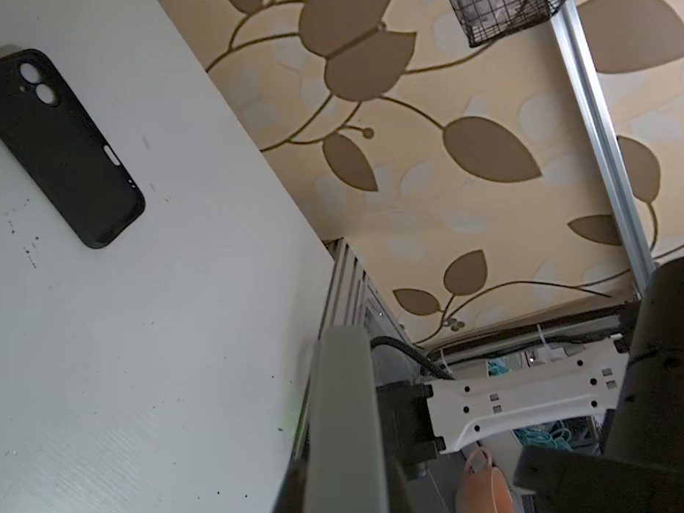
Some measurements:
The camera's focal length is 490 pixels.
Calculate the distance from the empty black phone case at (54, 146) to the spot at (153, 157). No need to be exact. Reply in plain English.
approx 107mm
How far away does the spot at (399, 451) sit from the point where this was shot? No need to be exact. Reply in plain English.
Estimated at 503mm.
From the spot at (614, 184), how far is the spot at (399, 451)? No need to be exact. Reply in plain English.
That's roughly 439mm.
is the empty black phone case at (54, 146) closer than 900mm to the camera
Return a boolean.
True
What's the distance from my viewpoint to the spot at (111, 375)? No need to be exact. Reply in plain English.
About 381mm.
